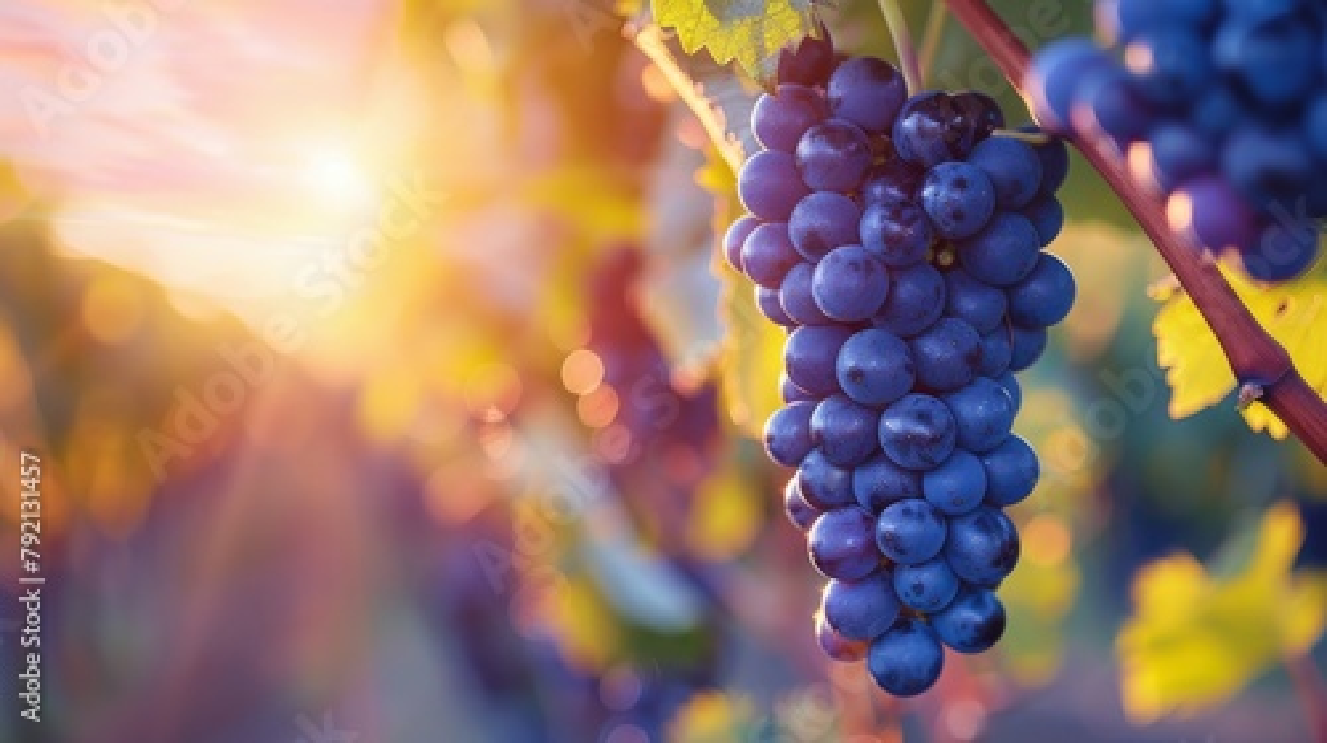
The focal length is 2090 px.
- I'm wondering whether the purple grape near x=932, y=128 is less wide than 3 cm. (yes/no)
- yes
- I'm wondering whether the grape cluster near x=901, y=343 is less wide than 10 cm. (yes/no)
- yes
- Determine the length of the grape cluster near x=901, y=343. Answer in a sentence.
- Along its longest axis, the grape cluster near x=901, y=343 measures 13.4 cm.
